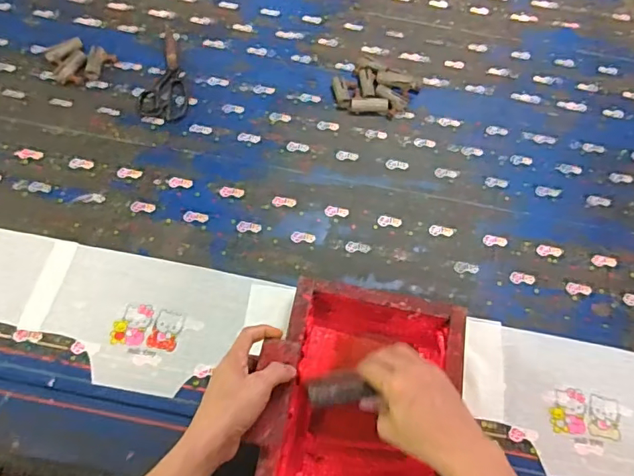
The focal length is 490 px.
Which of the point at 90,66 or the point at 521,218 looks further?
the point at 90,66

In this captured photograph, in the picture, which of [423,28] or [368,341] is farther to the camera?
[423,28]

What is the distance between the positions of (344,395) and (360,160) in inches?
14.92

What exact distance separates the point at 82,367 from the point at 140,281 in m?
0.121

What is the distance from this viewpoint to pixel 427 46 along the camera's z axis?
879mm

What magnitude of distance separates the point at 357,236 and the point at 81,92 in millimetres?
500

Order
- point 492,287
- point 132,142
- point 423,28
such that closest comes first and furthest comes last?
point 492,287, point 132,142, point 423,28

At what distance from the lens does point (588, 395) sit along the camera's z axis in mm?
603

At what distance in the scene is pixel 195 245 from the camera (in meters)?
0.667

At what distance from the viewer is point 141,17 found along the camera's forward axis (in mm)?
877

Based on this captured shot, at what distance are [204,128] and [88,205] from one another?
8.07 inches

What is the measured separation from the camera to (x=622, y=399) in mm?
601

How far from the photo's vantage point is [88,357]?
59.1 centimetres

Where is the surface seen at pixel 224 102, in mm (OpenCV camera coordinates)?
(-147, -217, 789)

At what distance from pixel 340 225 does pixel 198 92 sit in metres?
0.328

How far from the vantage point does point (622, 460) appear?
0.571 meters

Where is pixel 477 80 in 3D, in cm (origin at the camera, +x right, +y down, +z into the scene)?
(27.4, -26.9, 84.3)

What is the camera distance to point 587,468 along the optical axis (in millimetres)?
564

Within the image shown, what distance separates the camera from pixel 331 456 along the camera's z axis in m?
0.563

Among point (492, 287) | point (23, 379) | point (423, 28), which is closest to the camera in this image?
point (23, 379)

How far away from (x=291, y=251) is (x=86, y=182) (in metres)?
0.313

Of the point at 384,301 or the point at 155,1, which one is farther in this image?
the point at 155,1

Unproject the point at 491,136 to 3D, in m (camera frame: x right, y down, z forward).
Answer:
(0.277, -0.161, 0.784)
